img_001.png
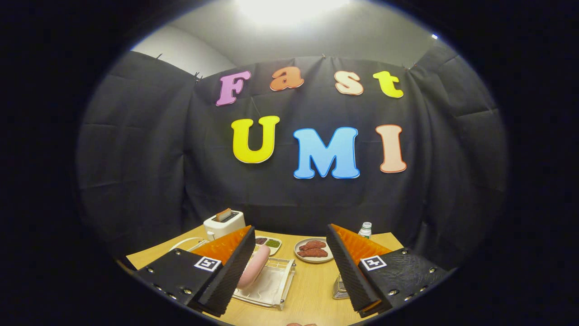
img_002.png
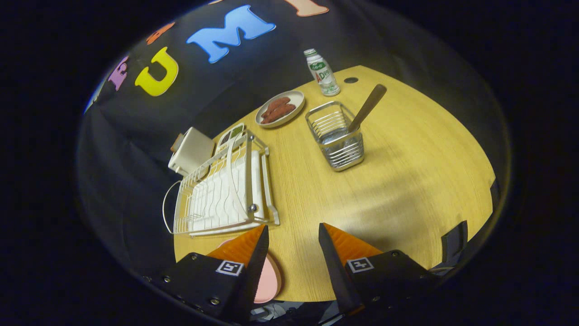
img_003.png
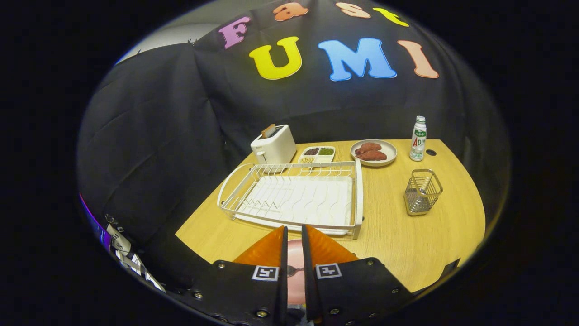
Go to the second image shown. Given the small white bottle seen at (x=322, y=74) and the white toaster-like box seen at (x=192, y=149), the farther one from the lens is the white toaster-like box.
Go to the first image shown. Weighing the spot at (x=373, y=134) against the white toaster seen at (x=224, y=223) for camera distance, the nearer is the white toaster seen at (x=224, y=223).
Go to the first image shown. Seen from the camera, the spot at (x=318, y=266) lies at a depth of 0.436 m.
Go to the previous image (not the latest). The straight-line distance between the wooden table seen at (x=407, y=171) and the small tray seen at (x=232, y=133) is 0.616 m.
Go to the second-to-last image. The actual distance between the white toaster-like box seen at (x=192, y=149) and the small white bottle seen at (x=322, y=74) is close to 0.555 m.
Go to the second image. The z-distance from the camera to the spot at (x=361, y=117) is 0.154 m.
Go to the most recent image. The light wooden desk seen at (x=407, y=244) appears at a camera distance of 0.211 m.
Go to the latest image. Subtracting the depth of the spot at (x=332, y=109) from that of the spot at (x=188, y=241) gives -0.312 m.
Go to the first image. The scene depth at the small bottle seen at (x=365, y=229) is 0.465 m.
